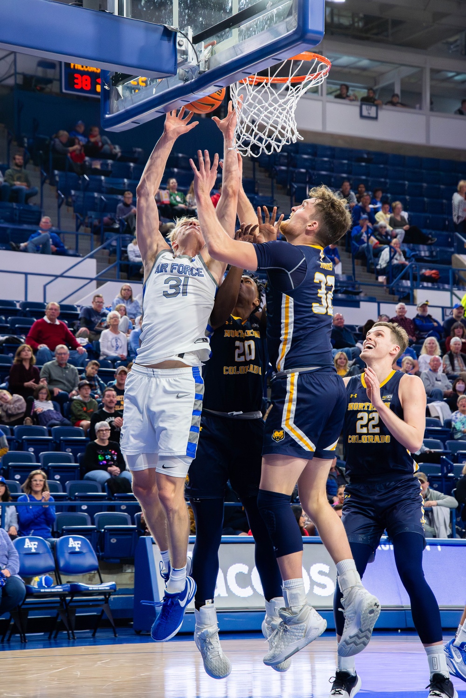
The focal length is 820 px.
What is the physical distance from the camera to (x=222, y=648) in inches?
315

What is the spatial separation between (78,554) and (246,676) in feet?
14.1

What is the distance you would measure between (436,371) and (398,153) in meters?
14.9

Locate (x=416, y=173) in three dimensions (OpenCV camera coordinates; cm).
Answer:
(624, -596, 2772)

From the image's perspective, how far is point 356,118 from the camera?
2764 centimetres

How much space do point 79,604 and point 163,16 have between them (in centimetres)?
719

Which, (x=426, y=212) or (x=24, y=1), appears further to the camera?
(x=426, y=212)

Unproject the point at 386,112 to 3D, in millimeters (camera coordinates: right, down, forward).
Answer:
(5272, -8136, 28031)

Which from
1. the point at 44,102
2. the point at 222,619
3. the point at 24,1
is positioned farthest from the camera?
the point at 44,102

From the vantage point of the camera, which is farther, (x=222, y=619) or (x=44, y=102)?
(x=44, y=102)

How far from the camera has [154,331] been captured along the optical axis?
555cm

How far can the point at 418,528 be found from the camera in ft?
17.7

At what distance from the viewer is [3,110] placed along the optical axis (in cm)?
2352

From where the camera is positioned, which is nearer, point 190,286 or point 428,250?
point 190,286

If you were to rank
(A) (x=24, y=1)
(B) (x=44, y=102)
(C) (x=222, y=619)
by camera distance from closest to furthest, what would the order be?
(A) (x=24, y=1)
(C) (x=222, y=619)
(B) (x=44, y=102)

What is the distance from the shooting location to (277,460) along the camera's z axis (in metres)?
5.04

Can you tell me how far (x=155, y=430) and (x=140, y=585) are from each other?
453 centimetres

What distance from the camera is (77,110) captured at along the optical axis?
2417cm

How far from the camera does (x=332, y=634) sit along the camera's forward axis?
31.9 feet

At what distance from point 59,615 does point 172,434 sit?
235 inches

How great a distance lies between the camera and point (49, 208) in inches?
868

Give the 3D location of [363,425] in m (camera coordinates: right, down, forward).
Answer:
(0.92, 0.54, 5.73)

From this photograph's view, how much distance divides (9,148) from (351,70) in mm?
12974
